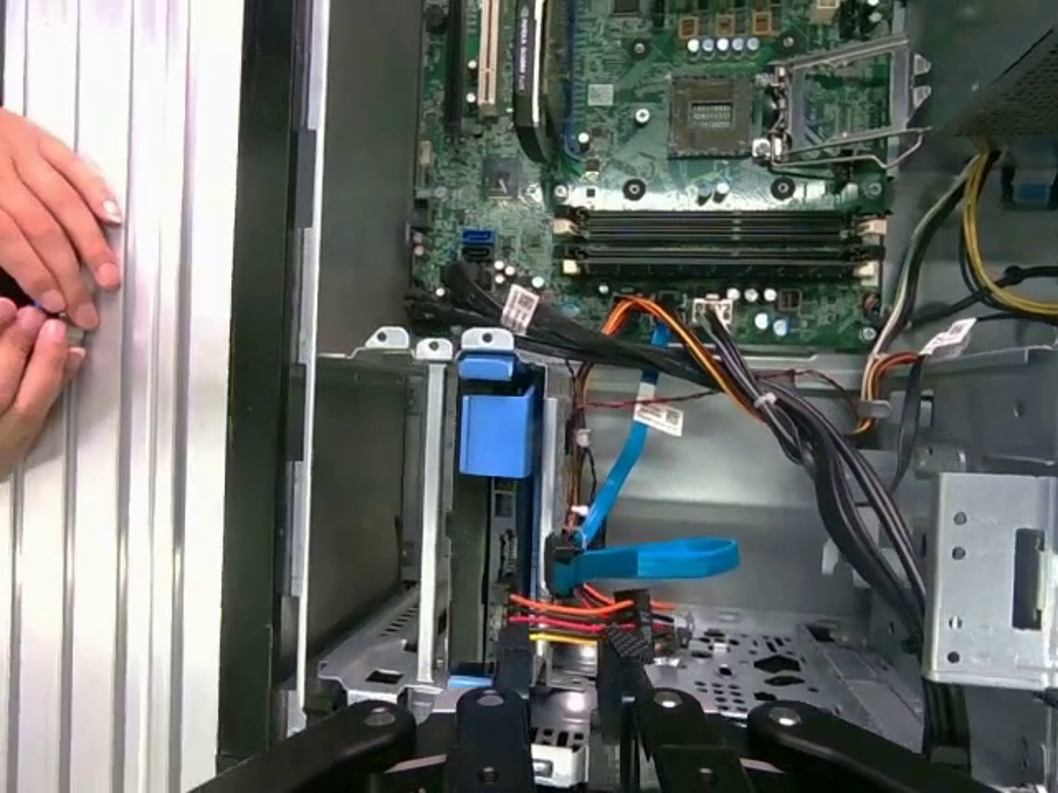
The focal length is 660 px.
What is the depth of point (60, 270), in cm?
39.1
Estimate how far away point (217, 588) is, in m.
0.407
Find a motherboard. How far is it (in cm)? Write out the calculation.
Position in the image: (681, 152)
Endpoints: (418, 157), (886, 176)
Apparent size = sqrt((886 - 418)^2 + (176 - 157)^2) = 468 px
Physical size: about 24.4 cm
Distance from the camera = focal length * physical size / apparent size = 660 * 24.4 / 468 = 34.4 cm
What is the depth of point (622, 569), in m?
0.181
